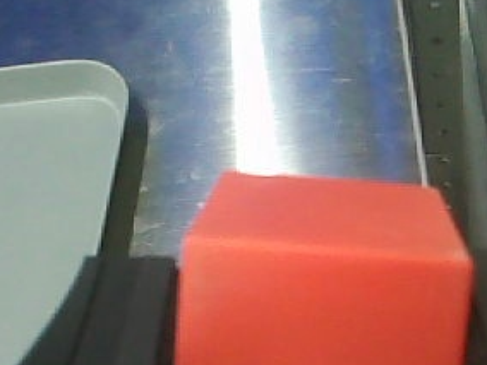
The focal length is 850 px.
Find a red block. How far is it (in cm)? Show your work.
Location: (324, 288)
Opposite edges: (177, 333), (462, 358)
Apparent size = sqrt((462 - 177)^2 + (358 - 333)^2) = 286 px
True size ≈ 3.3 cm
Distance = focal length * true size / apparent size = 850 * 3.3 / 286 = 9.8 cm
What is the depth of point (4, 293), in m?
0.34
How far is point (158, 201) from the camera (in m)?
0.36
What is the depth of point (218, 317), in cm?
9.7
